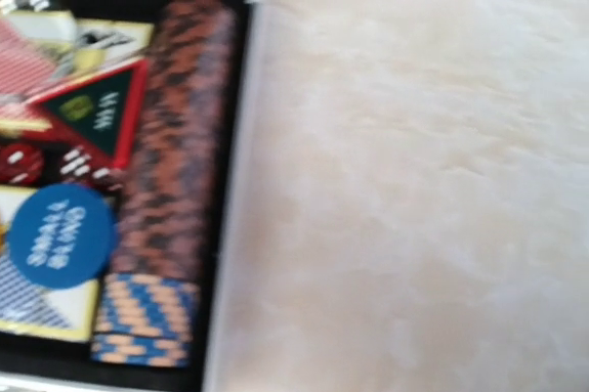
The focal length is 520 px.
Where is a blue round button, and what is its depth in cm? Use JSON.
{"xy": [59, 240], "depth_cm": 22.0}
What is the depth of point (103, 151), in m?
0.232
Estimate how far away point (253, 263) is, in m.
0.256
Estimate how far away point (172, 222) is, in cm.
21.4
